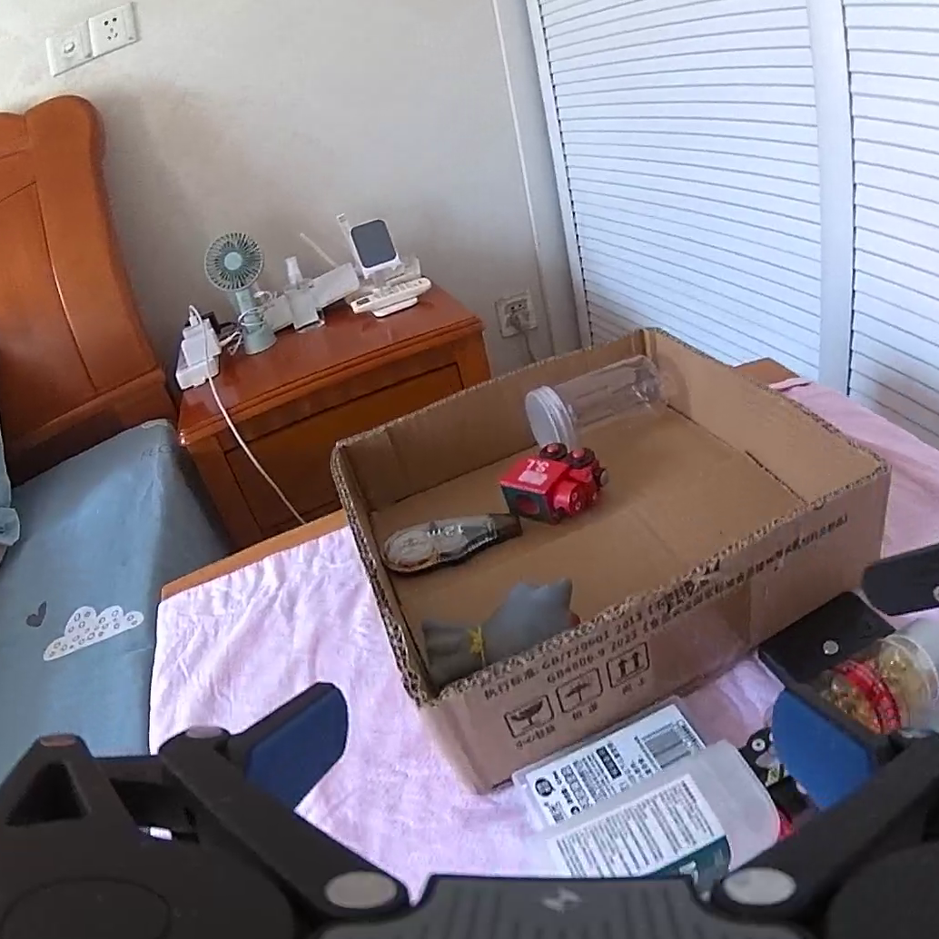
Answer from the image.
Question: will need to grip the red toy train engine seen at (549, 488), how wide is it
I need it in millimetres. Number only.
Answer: 63

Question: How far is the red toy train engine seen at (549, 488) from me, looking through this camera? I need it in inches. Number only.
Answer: 16.0

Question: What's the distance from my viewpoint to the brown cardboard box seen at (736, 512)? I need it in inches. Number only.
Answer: 15.5

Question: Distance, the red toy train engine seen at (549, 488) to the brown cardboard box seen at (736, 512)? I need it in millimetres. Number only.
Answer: 113

